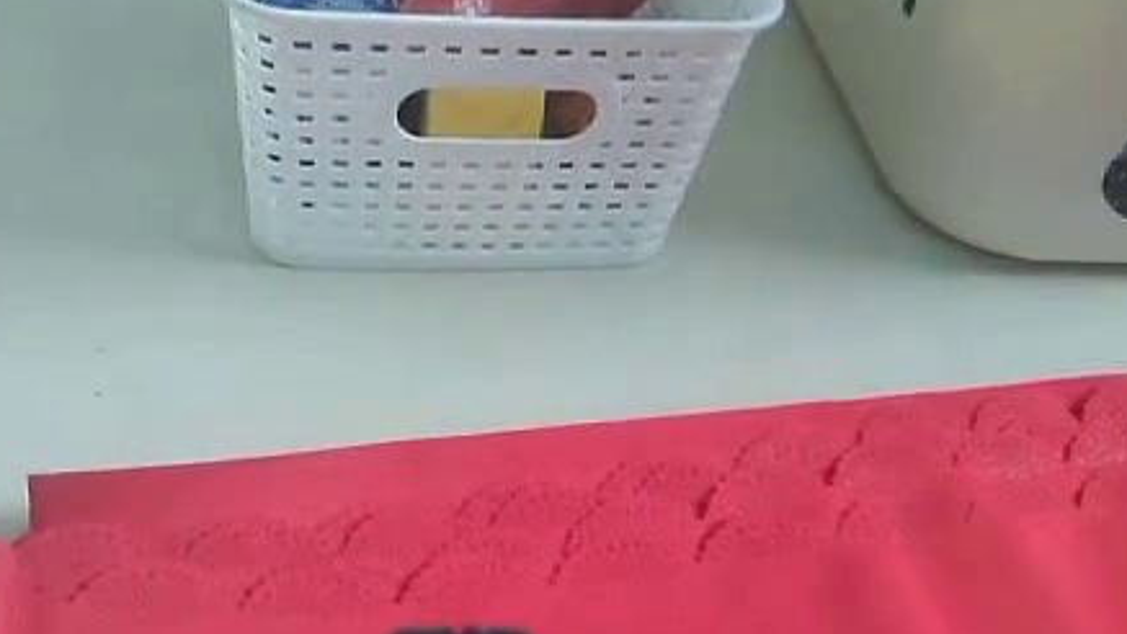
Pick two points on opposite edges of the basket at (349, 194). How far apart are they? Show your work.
Real size ≈ 13.0 cm
Edge pixels: (233, 45), (749, 45)
Size in pixels = 749 − 233 = 516 px
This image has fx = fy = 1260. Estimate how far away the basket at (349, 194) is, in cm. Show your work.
Distance from the camera = focal length × real size / size in pixels = 1260 × 13.0 / 516 = 31.7 cm
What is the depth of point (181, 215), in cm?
38.1
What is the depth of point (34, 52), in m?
0.427
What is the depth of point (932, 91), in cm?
39.5
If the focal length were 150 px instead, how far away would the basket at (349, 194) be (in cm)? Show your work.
Distance from the camera = focal length × real size / size in pixels = 150 × 13.0 / 516 = 3.8 cm
